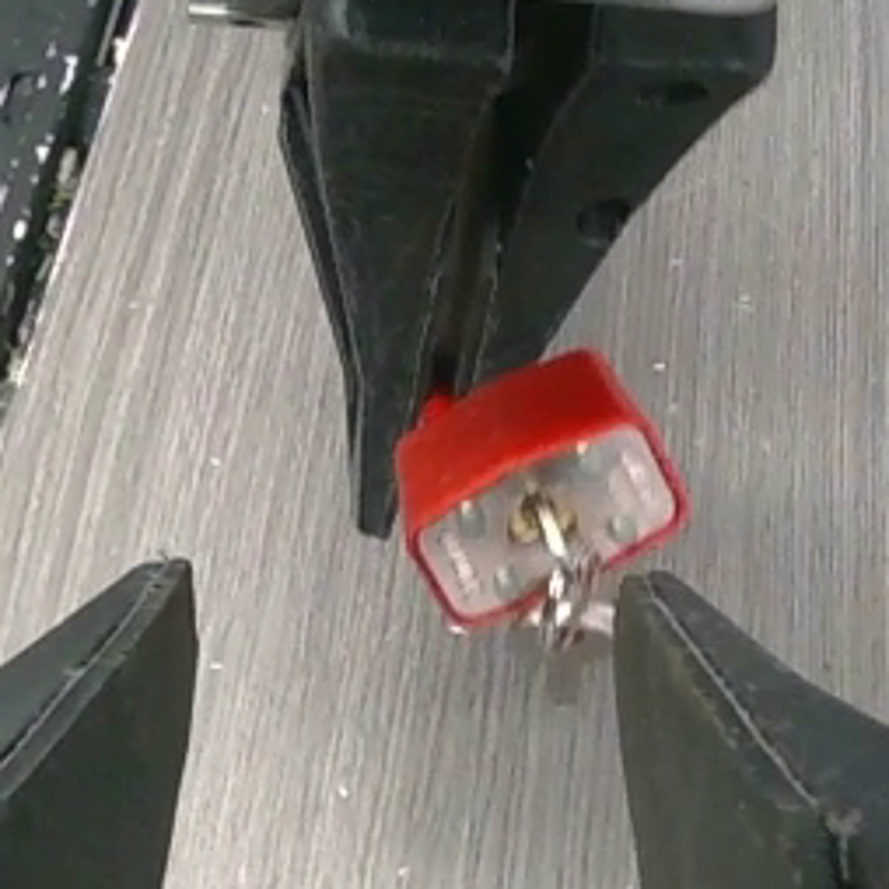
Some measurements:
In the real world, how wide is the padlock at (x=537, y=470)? Best guess: 3.2 cm.
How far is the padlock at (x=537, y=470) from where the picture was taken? About 16.7 cm from the camera.
